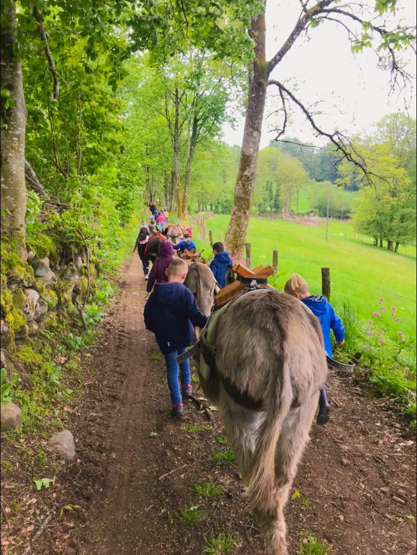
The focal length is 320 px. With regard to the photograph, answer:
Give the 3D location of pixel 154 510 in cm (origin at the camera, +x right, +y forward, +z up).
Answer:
(-48, 284, -206)

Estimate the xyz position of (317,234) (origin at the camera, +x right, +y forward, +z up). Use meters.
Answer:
(10.40, 30.53, 4.05)

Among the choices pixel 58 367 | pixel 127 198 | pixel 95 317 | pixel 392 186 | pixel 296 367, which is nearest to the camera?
pixel 296 367

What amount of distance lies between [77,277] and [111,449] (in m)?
3.13

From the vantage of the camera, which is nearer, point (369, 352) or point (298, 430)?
point (298, 430)

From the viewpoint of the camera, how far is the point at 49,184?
5.95 meters

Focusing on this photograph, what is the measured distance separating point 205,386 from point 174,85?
1061 inches

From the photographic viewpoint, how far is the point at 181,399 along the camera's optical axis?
169 inches

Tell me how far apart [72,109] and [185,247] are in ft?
13.7

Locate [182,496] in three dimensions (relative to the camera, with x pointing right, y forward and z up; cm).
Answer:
(-24, 300, -205)

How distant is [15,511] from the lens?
8.27 feet

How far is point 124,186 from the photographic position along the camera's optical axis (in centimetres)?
1253

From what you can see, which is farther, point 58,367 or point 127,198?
point 127,198

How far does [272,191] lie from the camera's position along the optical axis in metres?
61.5

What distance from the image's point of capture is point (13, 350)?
3.50m

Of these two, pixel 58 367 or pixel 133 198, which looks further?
pixel 133 198

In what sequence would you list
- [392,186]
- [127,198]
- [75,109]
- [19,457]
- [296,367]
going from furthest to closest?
[127,198]
[392,186]
[75,109]
[19,457]
[296,367]

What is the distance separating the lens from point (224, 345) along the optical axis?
2.48m

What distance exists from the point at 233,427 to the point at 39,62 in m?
5.43

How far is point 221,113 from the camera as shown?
2819 cm

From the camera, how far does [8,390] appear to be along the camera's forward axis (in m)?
2.92

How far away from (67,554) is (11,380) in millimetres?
1578

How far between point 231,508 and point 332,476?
3.81 ft
